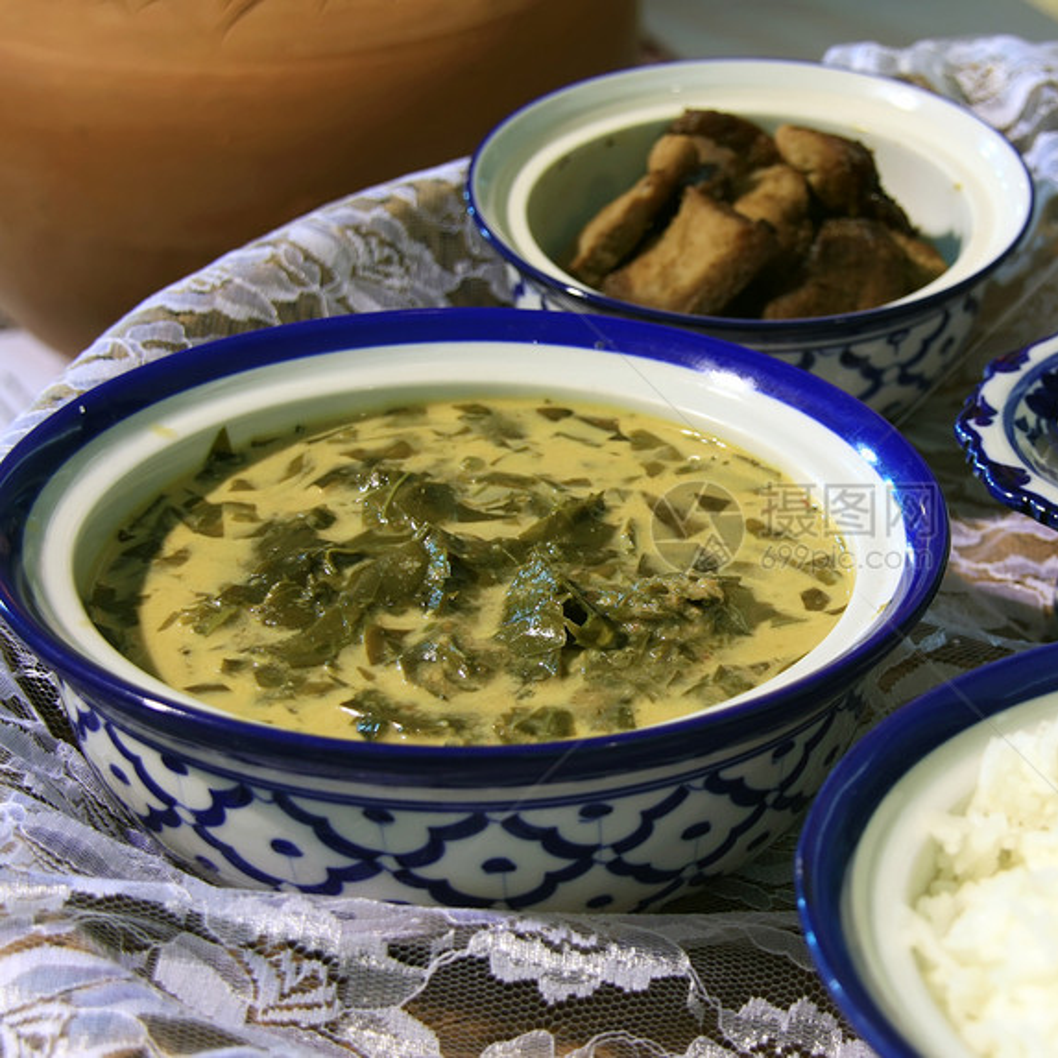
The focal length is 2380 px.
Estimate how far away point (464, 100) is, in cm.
69.1
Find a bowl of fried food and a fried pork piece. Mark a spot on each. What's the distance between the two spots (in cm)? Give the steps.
Bowl of fried food: at (759, 215), depth ≈ 62.6 cm
Fried pork piece: at (697, 259), depth ≈ 60.1 cm
Difference across the image ≈ 2.1 cm
Depth difference = 62.6 - 60.1 = 2.5 cm
Total distance = √(difference across the image² + depth difference²) = √(2.1² + 2.5²) = 3.3 cm
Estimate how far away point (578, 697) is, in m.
0.468
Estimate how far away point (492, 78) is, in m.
0.693
